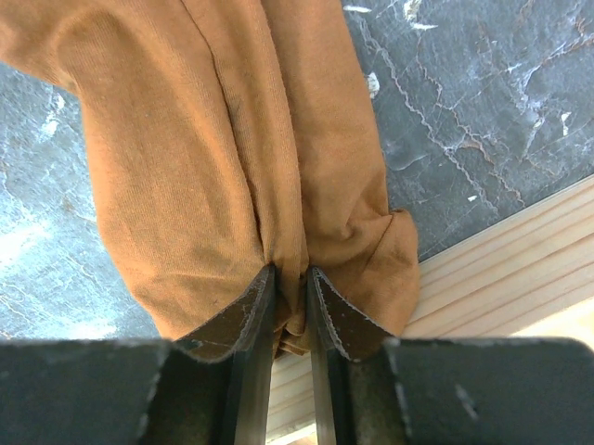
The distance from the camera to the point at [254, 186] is 12.7 cm.
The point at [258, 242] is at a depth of 13.6 cm.
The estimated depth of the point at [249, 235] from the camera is 13.2 cm.
